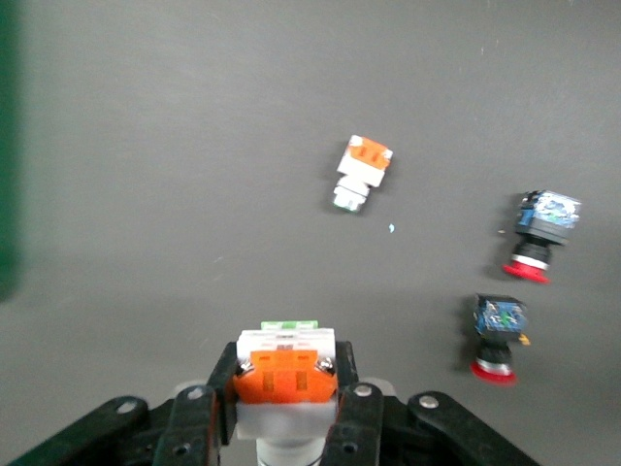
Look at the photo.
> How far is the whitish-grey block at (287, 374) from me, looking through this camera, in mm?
130 mm or so.
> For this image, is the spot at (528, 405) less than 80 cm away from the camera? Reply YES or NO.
YES
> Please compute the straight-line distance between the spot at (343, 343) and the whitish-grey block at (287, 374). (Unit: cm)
Around 3.6 cm, point to point.
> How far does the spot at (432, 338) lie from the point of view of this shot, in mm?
About 368 mm.
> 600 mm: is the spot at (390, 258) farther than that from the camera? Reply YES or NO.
NO
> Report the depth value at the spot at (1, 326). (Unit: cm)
The depth is 38.4 cm.
